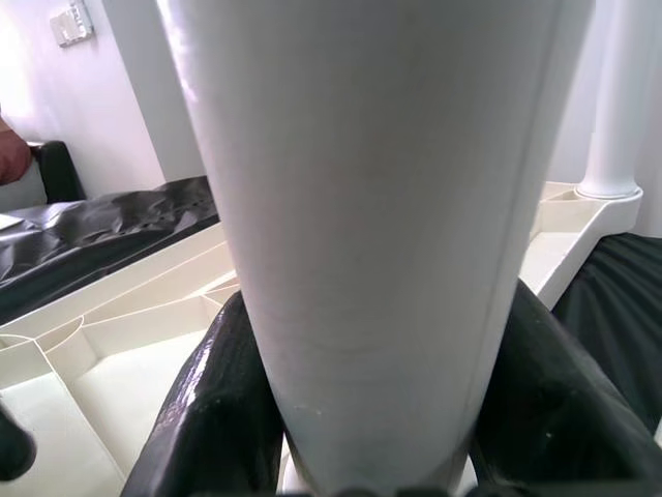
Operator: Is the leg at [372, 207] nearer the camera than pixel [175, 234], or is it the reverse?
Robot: The leg at [372, 207] is closer.
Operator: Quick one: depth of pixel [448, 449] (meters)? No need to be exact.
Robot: It's about 0.06 meters away.
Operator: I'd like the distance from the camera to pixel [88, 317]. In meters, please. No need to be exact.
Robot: The depth is 0.30 meters.
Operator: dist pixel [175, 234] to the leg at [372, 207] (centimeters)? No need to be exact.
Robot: Around 54 centimeters.
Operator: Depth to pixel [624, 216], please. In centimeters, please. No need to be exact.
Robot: 40 centimeters from the camera.
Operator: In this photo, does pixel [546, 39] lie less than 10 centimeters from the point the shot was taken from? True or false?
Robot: True.
